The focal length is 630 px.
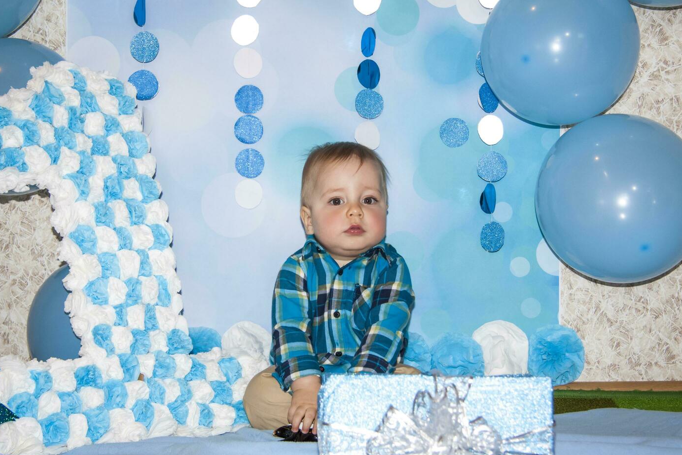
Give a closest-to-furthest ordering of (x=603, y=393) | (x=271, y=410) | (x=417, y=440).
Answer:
(x=417, y=440) → (x=271, y=410) → (x=603, y=393)

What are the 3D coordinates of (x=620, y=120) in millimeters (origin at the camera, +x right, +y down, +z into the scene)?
(894, -342, 2018)

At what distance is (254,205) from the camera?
2.34 metres

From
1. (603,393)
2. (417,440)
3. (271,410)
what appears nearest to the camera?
(417,440)

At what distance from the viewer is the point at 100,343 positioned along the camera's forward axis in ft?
5.71

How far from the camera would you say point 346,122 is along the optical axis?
236 cm

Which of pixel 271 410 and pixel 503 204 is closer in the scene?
pixel 271 410

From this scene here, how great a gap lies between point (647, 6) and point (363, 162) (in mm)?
1264

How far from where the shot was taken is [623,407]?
2.01m

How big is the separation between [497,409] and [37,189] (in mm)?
1557

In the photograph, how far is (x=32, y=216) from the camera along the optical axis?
92.7 inches

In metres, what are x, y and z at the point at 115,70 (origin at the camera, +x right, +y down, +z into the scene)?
(-0.84, -0.58, 2.32)

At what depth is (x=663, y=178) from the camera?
1871mm

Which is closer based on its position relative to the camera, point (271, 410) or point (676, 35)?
point (271, 410)

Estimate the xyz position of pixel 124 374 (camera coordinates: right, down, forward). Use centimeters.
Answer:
(-61, 41, 175)

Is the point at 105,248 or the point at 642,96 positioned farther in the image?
the point at 642,96

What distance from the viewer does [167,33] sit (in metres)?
2.33

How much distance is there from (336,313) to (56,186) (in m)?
0.90

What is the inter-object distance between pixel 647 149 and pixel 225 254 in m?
1.47

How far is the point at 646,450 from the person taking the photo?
1412 mm

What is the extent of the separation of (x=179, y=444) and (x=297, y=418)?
0.97 feet

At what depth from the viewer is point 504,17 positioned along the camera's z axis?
206 cm

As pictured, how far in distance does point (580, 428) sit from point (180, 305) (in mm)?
1246
